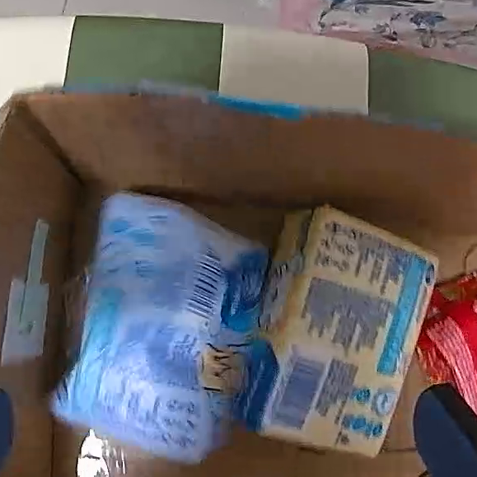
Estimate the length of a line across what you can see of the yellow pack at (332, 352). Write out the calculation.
Actual size ~ 9.5 cm
Endpoints: (309, 447), (365, 221)
Size in the image = sqrt((365 - 309)**2 + (447 - 221)**2) = 233 px
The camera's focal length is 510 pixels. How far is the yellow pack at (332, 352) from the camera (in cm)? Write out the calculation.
Distance = focal length * actual size / size in the image = 510 * 9.5 / 233 = 20.8 cm
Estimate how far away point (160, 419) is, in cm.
19.7
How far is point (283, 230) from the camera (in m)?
0.23
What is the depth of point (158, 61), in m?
0.25
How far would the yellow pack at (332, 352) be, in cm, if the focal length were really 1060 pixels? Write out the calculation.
Distance = focal length * actual size / size in the image = 1060 * 9.5 / 233 = 43.2 cm
